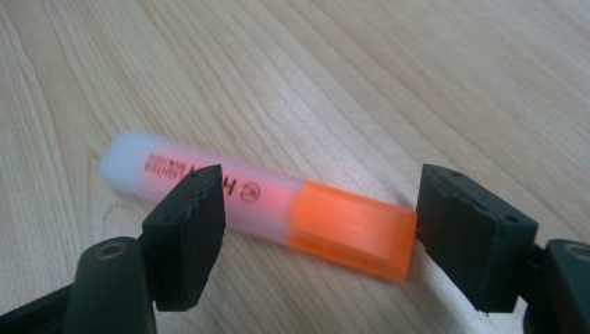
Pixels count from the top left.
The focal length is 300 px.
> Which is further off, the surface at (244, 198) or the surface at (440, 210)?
the surface at (244, 198)
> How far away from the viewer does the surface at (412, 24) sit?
About 0.148 m.
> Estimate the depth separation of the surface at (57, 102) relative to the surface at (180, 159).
It's 0.036 m deeper.
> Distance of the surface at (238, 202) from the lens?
The surface at (238, 202) sits about 0.108 m away.
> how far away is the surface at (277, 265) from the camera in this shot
Depth: 0.110 m.
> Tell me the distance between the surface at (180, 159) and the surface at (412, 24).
0.126 m
